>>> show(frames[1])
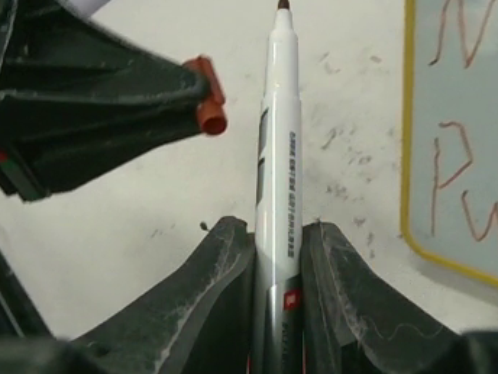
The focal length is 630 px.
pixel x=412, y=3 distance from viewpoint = 13 inches
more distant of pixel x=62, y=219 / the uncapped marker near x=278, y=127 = pixel x=62, y=219
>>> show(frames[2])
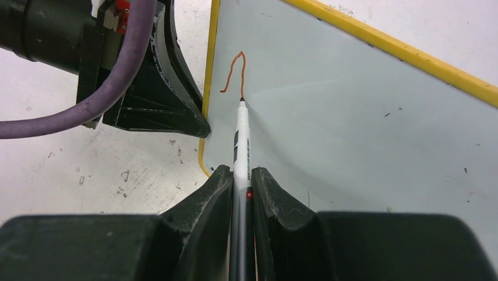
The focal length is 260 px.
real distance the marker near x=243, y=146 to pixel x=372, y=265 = 5 inches
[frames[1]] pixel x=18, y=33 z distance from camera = 10 inches
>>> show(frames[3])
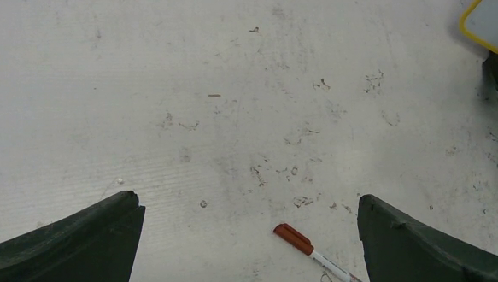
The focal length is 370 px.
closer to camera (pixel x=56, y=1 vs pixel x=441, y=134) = pixel x=56, y=1
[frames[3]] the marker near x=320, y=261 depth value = 14 inches
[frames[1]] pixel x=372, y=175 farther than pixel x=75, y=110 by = 9 inches
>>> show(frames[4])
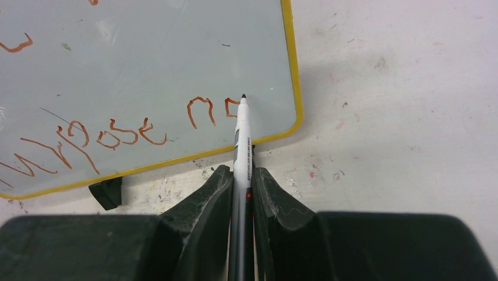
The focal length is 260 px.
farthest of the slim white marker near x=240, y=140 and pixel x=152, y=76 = pixel x=152, y=76
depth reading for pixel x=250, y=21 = 6 inches
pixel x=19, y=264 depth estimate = 1 inch
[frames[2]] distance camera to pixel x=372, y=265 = 1 inch
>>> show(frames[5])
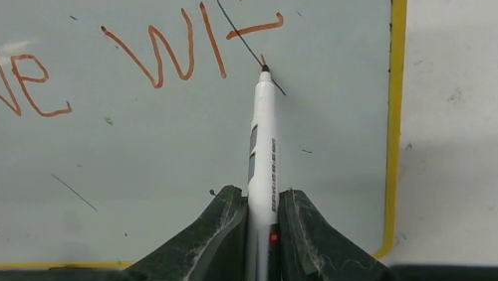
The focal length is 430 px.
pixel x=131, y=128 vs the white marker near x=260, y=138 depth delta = 3 inches
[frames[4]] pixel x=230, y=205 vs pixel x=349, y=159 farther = pixel x=349, y=159
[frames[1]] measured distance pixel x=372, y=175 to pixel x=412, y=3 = 7 inches
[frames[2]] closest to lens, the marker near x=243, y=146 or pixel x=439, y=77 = pixel x=439, y=77
